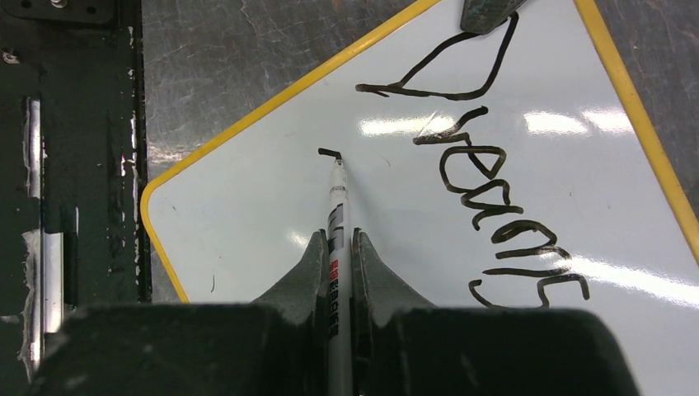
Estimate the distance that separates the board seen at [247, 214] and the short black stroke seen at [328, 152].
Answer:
6.7 cm
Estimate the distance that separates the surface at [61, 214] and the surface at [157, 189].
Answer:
8.5 cm
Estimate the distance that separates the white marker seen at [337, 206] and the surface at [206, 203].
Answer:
10.9 cm
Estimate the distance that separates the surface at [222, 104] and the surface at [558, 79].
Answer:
24.4 cm
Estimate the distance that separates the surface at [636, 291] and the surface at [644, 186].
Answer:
4.9 cm
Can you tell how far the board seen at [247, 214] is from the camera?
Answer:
21.8 cm
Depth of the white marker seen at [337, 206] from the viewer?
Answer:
15.7 cm
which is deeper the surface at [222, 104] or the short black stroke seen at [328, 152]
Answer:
the surface at [222, 104]
